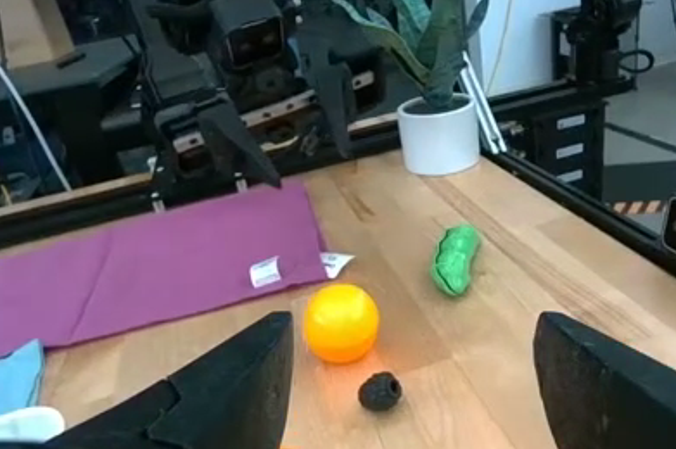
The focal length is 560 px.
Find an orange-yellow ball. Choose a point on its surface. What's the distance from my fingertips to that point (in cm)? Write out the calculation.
Where the fingertips would meet: at (420, 338), depth ≈ 11.0 cm
Orange-yellow ball: at (341, 309), depth ≈ 37.9 cm
Ahead = object depth - fingertip depth = 37.9 - 11.0 = 26.9 cm
Right of the fingertips ≈ -2.8 cm
Down from the fingertips ≈ 2.8 cm
Distance = √(ahead² + right² + down²) = √(26.9² + (-2.8)² + 2.8²) = 27.2 cm
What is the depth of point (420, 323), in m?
0.422
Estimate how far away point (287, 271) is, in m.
0.514
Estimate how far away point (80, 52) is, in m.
1.166
